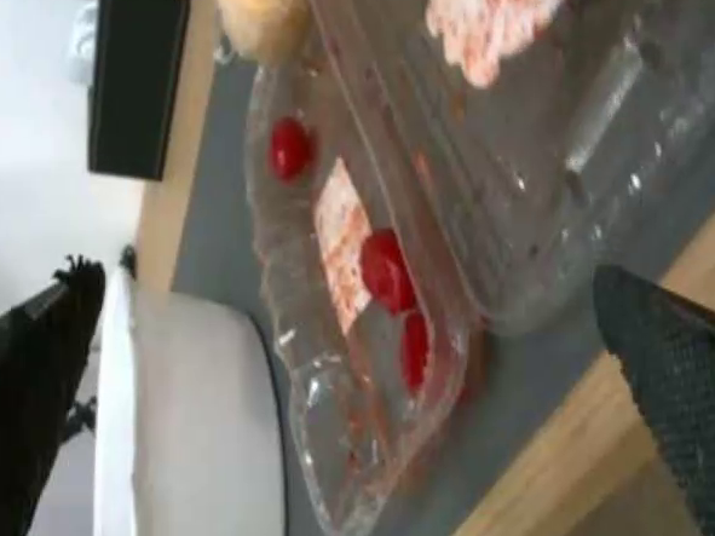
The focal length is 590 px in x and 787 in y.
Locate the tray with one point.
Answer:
(471, 88)

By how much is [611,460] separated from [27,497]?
0.494 ft

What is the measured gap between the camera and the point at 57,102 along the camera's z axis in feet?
2.553

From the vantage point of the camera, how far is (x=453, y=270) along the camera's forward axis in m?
0.205

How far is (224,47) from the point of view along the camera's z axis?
0.488m

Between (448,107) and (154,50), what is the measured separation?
1.721 feet

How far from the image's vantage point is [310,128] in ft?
1.092

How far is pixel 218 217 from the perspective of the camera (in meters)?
0.503

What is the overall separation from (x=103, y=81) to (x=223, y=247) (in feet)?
0.940

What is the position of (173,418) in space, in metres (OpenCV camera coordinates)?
(-0.100, 0.061, 0.311)

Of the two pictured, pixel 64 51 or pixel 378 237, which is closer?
pixel 378 237

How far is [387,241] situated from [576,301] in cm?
8.0

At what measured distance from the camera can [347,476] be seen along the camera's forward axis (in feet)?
0.815

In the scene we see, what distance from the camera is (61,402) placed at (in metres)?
0.101

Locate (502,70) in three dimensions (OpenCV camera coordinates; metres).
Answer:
(0.048, -0.049, 0.202)

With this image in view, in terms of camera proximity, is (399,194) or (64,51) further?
(64,51)

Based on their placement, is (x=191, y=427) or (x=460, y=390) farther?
(x=191, y=427)

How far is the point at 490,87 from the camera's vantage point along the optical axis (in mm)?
208
